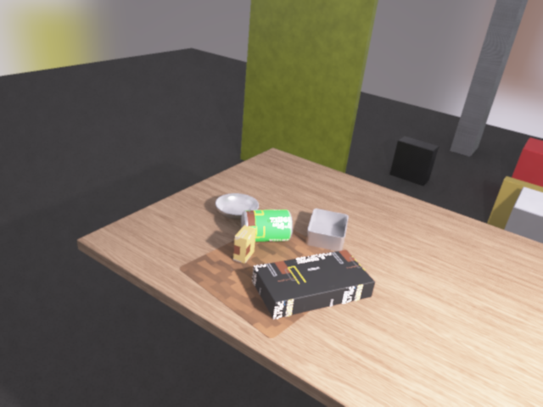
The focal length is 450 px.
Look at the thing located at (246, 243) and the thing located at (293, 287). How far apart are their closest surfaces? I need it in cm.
6.2 cm

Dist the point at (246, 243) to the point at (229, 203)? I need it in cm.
25.8 cm

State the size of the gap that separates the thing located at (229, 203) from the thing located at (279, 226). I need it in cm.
3.0 cm

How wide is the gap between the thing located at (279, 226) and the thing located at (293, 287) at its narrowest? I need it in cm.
9.5 cm

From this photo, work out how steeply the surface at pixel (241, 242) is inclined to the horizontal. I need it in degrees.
89 degrees

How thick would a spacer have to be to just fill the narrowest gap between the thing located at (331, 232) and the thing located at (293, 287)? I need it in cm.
5.0 cm

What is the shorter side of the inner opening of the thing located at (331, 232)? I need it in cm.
8.4 cm

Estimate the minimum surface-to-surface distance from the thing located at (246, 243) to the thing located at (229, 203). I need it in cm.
10.4 cm

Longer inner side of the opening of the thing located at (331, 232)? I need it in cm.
10.9 cm

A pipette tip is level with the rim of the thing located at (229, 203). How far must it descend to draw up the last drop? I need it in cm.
2.2 cm

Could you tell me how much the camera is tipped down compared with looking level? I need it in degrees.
29 degrees

